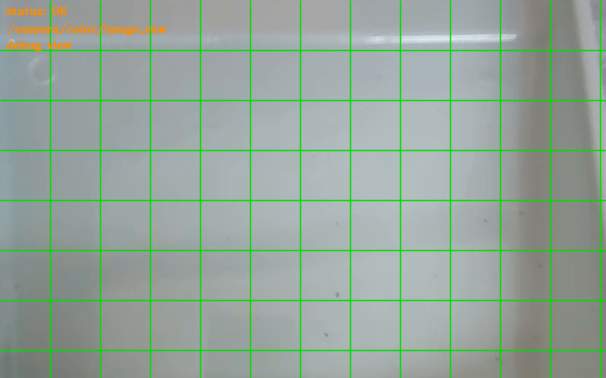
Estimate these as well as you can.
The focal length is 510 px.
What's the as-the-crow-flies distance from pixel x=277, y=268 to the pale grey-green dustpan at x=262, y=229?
The distance of pixel x=277, y=268 from the pale grey-green dustpan at x=262, y=229 is about 0.9 cm.
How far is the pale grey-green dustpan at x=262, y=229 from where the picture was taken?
Measured from the camera, the pale grey-green dustpan at x=262, y=229 is 11.2 cm away.
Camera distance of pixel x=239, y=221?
The depth of pixel x=239, y=221 is 11.2 cm.
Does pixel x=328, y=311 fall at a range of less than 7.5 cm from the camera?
No
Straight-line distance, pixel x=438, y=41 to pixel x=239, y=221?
Straight-line distance, pixel x=438, y=41 to pixel x=239, y=221: 5.9 cm.
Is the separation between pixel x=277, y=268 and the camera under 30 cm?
Yes
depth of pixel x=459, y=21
The z-distance from the camera to pixel x=459, y=21 is 12.5 cm.
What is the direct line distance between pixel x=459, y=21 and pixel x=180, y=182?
Pixel x=459, y=21 and pixel x=180, y=182 sit about 7.1 cm from each other.
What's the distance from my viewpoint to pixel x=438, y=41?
Measured from the camera, pixel x=438, y=41 is 12.5 cm away.
